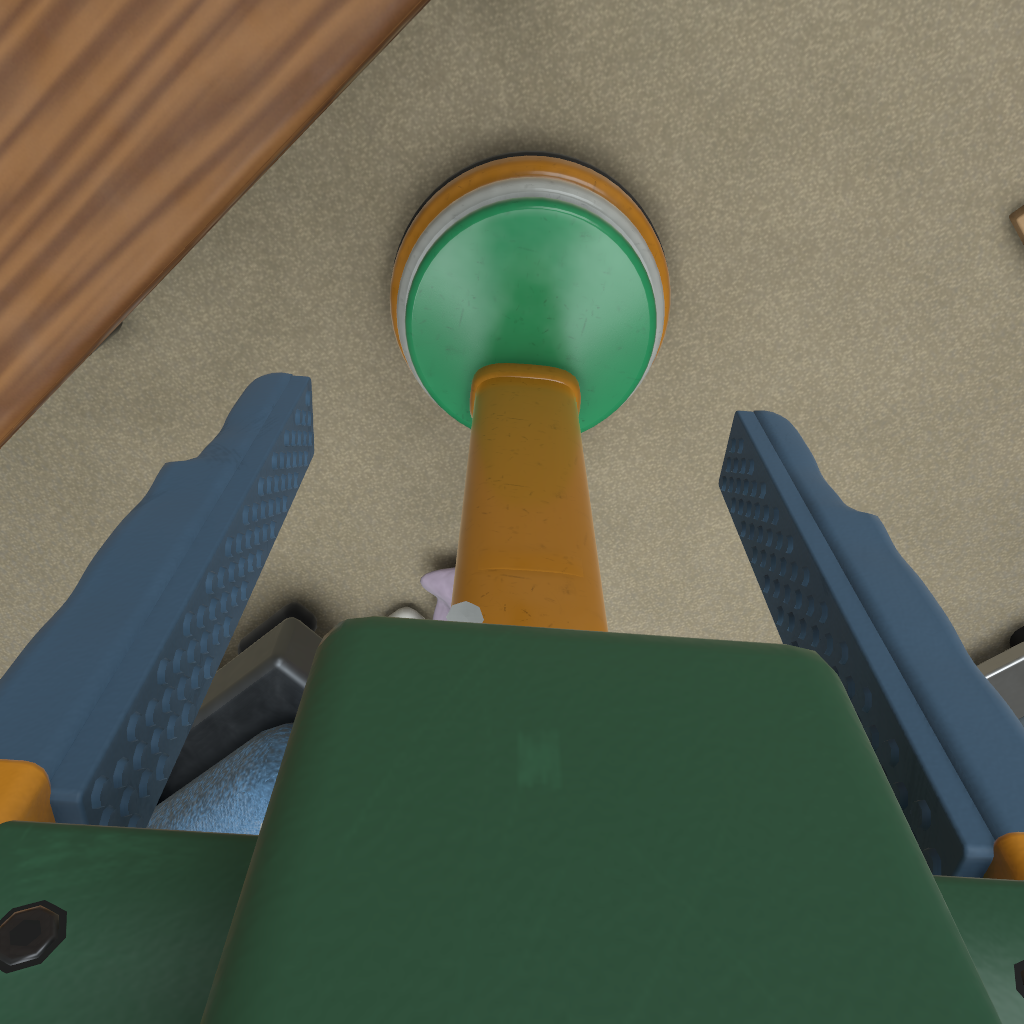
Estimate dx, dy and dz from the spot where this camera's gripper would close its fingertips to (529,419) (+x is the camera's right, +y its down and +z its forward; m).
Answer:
(0.020, -0.100, 0.900)

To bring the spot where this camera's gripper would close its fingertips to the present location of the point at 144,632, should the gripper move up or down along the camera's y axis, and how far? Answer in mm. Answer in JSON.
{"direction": "down", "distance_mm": 29}

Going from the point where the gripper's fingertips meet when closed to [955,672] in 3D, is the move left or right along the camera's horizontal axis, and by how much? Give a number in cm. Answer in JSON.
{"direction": "right", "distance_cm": 5.1}

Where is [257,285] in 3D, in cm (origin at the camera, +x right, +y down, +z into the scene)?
(-40.5, -36.0, 135.7)

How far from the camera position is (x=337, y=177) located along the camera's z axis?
127.2 centimetres

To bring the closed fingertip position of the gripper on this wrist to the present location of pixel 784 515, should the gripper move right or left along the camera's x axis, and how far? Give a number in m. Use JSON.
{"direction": "right", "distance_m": 0.041}

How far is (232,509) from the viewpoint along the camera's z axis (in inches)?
4.70

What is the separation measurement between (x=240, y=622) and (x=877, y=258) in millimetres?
1328

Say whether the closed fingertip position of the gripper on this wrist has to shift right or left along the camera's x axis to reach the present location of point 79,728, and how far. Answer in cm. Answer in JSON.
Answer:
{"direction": "left", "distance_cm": 4.4}

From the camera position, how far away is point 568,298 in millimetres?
1162

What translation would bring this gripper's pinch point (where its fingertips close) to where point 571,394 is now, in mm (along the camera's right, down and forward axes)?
(80, -146, 1007)

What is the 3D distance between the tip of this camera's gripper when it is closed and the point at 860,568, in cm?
7.2

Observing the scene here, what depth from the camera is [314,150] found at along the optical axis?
1.253 meters

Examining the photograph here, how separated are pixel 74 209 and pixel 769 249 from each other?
106.3 centimetres

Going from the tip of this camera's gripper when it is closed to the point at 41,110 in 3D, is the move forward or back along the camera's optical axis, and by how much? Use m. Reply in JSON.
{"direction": "forward", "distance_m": 0.330}

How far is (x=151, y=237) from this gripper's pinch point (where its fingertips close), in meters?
0.459

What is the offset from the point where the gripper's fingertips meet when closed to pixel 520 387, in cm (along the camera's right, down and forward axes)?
(1.0, -15.3, 98.7)

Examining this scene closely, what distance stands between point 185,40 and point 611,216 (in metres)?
0.750

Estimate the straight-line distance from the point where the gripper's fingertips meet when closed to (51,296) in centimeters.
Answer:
50.6

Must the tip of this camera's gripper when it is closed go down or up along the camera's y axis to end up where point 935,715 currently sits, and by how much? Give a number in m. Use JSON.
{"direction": "down", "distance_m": 0.038}
